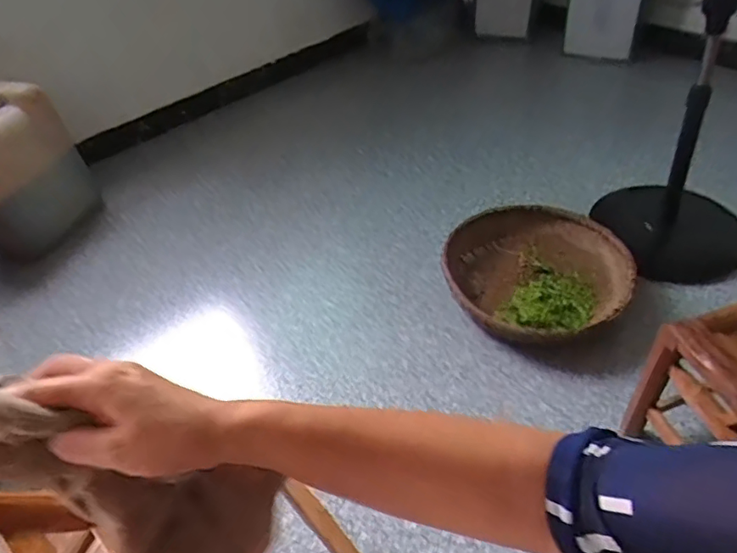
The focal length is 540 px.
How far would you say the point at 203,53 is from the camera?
1.816 metres

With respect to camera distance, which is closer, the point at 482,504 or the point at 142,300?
the point at 482,504

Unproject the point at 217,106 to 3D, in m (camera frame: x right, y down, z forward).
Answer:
(-0.562, -0.633, 2.012)

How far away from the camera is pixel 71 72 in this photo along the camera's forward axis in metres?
1.706

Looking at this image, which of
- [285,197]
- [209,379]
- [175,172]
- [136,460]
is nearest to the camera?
[136,460]

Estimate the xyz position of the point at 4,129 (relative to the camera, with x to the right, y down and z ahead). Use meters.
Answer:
(-0.909, -0.368, 1.349)

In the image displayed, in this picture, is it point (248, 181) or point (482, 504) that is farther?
point (248, 181)

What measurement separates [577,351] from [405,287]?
42.2 centimetres

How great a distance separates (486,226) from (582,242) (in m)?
0.230

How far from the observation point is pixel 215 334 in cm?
126.6

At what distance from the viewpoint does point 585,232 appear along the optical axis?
4.246 feet

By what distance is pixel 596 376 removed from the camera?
3.503 feet

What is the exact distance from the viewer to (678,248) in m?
1.417

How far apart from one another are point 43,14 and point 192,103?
1.676 feet

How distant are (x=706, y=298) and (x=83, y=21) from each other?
1826 mm

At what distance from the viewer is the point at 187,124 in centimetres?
200.3

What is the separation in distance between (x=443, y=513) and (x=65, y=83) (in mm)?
1889

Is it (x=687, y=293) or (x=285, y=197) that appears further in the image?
(x=285, y=197)

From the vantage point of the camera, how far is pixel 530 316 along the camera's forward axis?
3.781ft

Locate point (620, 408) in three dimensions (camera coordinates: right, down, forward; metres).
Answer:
(0.469, 0.246, 1.007)

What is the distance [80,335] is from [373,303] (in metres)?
0.721

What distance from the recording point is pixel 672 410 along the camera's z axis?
3.149ft

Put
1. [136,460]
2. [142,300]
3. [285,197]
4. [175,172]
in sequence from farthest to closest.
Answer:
[175,172] > [285,197] > [142,300] > [136,460]
